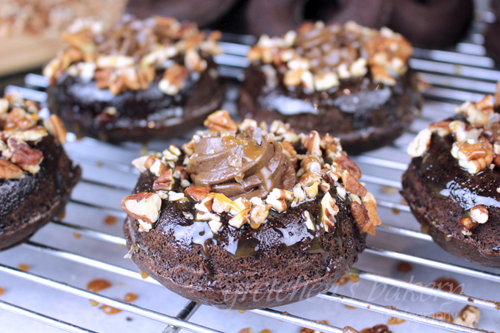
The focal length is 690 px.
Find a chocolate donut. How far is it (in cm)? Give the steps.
Pixel: (249, 215)
Edge pixels: (126, 221), (375, 208)
Size in the image = sqrt((375 - 126)^2 + (221 - 208)^2) = 249 px
Physical size ≈ 8.6 cm
Distance = focal length * physical size / size in the image = 690 * 8.6 / 249 = 23.8 cm
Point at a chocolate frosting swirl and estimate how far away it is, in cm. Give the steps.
Pixel: (240, 165)
Edge pixels: (190, 159), (295, 173)
Size in the image = sqrt((295 - 190)^2 + (173 - 159)^2) = 106 px
Physical size ≈ 3.7 cm
Distance = focal length * physical size / size in the image = 690 * 3.7 / 106 = 24.1 cm
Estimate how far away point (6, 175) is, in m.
0.255
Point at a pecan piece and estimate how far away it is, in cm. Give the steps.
Pixel: (329, 212)
Edge pixels: (327, 192), (329, 231)
Size in the image = sqrt((329 - 327)^2 + (231 - 192)^2) = 39 px
Physical size ≈ 1.4 cm
Distance = focal length * physical size / size in the image = 690 * 1.4 / 39 = 24.8 cm
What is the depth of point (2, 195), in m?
0.259
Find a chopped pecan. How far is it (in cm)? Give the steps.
Pixel: (473, 155)
Edge pixels: (451, 153), (493, 157)
Size in the image = sqrt((493 - 451)^2 + (157 - 153)^2) = 42 px
Physical size ≈ 1.5 cm
Distance = focal length * physical size / size in the image = 690 * 1.5 / 42 = 24.6 cm
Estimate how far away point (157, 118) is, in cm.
32.7
